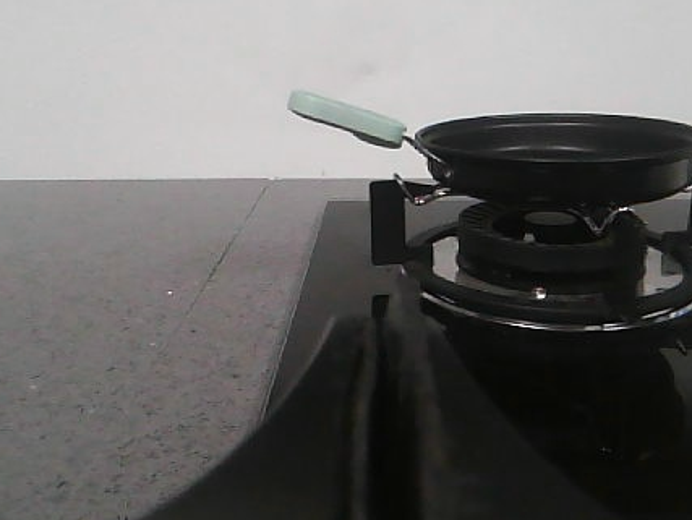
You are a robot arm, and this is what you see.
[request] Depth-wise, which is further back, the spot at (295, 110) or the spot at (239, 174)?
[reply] The spot at (239, 174).
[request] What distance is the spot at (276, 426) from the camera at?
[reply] 3.5 inches.
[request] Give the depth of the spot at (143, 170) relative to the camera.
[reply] 29.8 inches.
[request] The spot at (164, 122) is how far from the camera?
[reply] 29.0 inches.
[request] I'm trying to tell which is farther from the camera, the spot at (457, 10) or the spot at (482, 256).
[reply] The spot at (457, 10).
